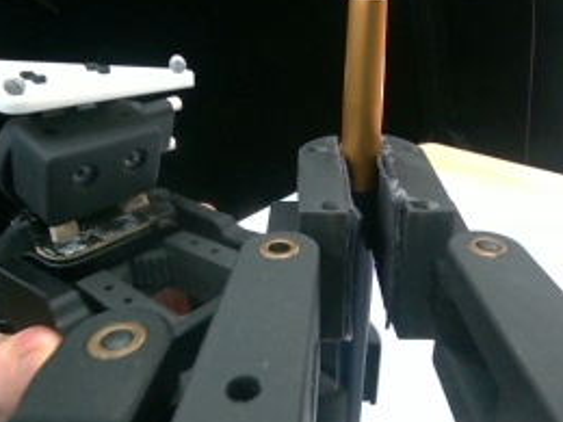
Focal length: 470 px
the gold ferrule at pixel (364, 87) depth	9.8 centimetres.
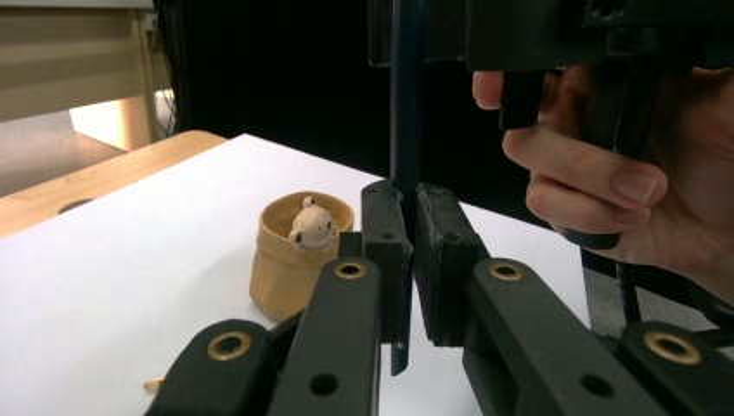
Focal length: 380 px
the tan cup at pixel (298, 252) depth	25.8 centimetres.
